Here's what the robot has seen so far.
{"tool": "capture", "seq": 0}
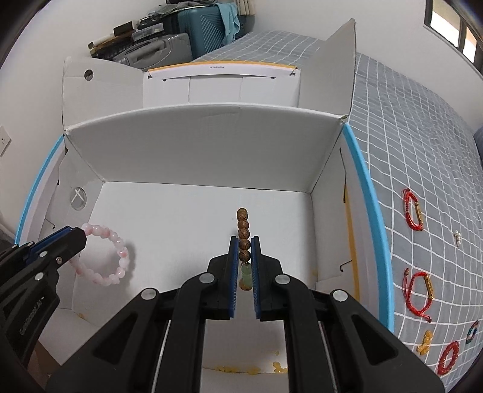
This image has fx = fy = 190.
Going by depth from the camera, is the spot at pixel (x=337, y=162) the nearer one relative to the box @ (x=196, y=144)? yes
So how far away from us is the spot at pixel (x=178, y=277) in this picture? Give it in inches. 7.1
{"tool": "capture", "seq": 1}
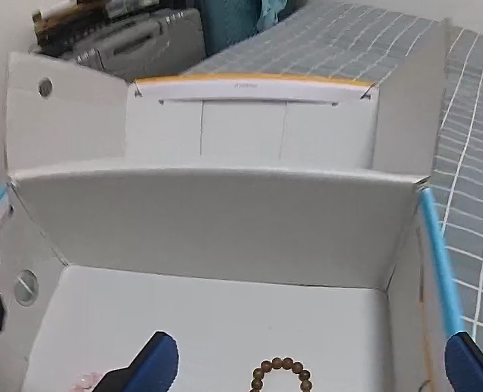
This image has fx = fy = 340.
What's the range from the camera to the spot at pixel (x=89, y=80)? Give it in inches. 14.4
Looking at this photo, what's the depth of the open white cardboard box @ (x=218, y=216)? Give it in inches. 9.4
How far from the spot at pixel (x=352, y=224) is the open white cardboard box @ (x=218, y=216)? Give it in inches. 3.7
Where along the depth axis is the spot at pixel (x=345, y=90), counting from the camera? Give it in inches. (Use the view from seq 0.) 5.3
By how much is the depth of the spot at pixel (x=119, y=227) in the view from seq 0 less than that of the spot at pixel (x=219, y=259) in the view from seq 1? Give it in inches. 2.6
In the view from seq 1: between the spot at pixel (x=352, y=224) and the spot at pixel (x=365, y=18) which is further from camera spot at pixel (x=365, y=18)
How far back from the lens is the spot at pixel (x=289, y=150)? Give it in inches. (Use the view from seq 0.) 6.9
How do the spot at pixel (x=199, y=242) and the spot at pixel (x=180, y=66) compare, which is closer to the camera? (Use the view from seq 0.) spot at pixel (x=199, y=242)
